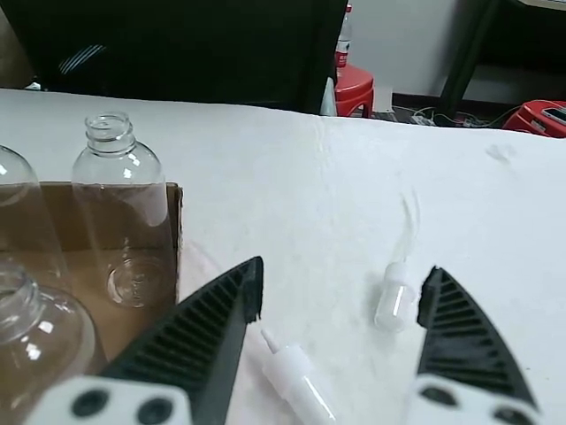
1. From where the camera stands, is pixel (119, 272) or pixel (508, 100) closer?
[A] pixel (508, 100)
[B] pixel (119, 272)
B
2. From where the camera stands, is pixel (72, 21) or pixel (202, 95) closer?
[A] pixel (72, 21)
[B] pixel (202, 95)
A
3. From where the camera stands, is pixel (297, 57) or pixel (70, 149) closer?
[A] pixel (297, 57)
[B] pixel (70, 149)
B
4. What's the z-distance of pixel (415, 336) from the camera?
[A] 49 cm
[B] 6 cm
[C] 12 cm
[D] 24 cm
D
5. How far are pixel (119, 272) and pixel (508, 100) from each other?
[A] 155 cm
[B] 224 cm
B
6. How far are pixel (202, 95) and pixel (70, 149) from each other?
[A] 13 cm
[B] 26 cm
B
